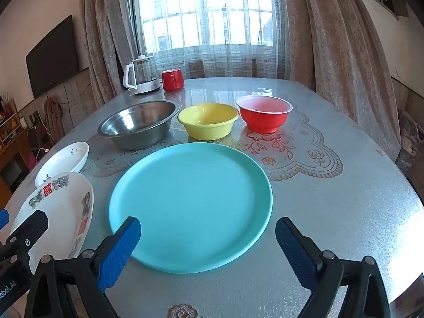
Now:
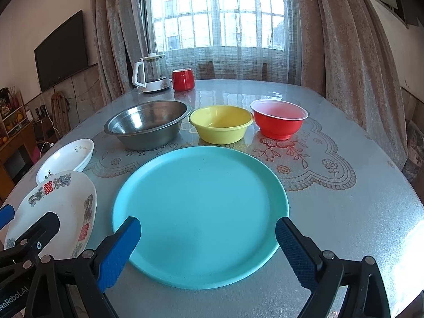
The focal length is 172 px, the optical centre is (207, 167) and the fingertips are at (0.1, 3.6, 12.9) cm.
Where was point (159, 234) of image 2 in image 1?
[154, 227]
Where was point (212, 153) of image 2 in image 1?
[200, 149]
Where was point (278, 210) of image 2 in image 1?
[263, 198]
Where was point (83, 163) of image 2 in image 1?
[79, 165]
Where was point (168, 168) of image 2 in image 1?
[160, 165]
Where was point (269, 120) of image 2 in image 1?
[254, 115]
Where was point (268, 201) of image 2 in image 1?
[253, 192]
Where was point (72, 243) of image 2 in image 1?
[72, 238]
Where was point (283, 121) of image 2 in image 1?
[268, 115]
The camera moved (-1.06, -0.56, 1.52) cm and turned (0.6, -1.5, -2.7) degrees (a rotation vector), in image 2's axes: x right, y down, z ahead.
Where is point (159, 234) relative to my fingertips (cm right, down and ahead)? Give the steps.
Same point in image 1: (154, 227)
Lens distortion: too large to triangulate
Depth by eye ≈ 16.8 cm
Right of the camera ≈ -5.1 cm
Down from the camera ≈ 7.1 cm
Offset = (right, down, depth) − fingertips = (-5.1, 7.1, 16.8) − (0.1, 3.6, 12.9) = (-5.2, 3.5, 3.9) cm
If I closed now, would that point be between the fingertips? no
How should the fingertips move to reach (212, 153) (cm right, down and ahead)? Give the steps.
Same point in image 1: (200, 149)
Lens distortion: small
With the camera's turn undone = (200, 149) rotated by (-0.6, 1.5, 2.7) degrees = (205, 151)
Parallax in x = 205 − 212 = -7 px, too small to triangulate
Depth by eye ≈ 26.6 cm
Right of the camera = (x − centre x) × depth / focal length = (212 − 207) × 26.6 / 172 = 0.8 cm
Down from the camera = (y − centre y) × depth / focal length = (153 − 167) × 26.6 / 172 = -2.2 cm
Offset = (right, down, depth) − fingertips = (0.8, -2.2, 26.6) − (0.1, 3.6, 12.9) = (0.7, -5.8, 13.7) cm
If I closed now, would that point be between the fingertips? no
